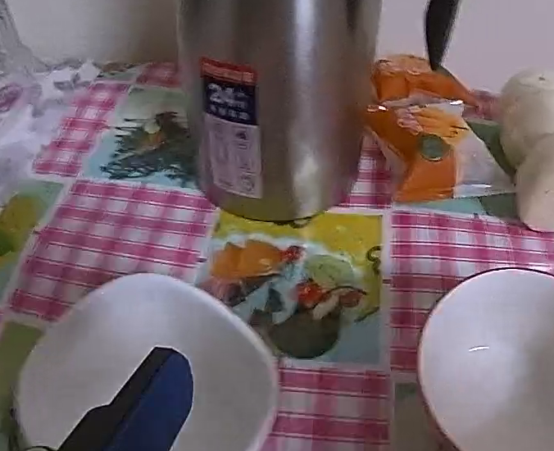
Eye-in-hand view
The spot at (63, 153) appears at a camera distance of 39.5 cm.
The spot at (27, 319) appears at a camera distance of 29.1 cm.
From where the picture was taken, the spot at (84, 448) is about 7.8 cm away.
The nearer to the camera, of the spot at (513, 141) and the spot at (129, 11), is the spot at (513, 141).
Seen from the camera, the spot at (551, 120) lies at a depth of 30.5 cm.
The z-distance from the camera to the spot at (45, 288) is 30.5 cm.
